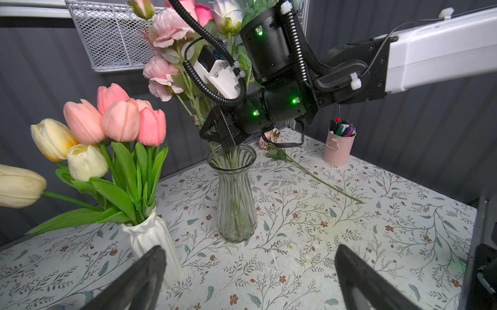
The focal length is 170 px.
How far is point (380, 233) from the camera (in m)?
0.44
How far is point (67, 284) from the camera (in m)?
0.36
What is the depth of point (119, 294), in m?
0.06
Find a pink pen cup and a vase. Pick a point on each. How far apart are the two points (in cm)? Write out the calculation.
Pink pen cup: pixel (339, 144), depth ≈ 62.6 cm
Vase: pixel (232, 162), depth ≈ 36.2 cm
Gap in the image plane ≈ 36.4 cm
Depth gap = 62.6 - 36.2 = 26.4 cm
Straight-line distance = √(gap in the image plane² + depth gap²) = √(36.4² + 26.4²) = 45.0 cm
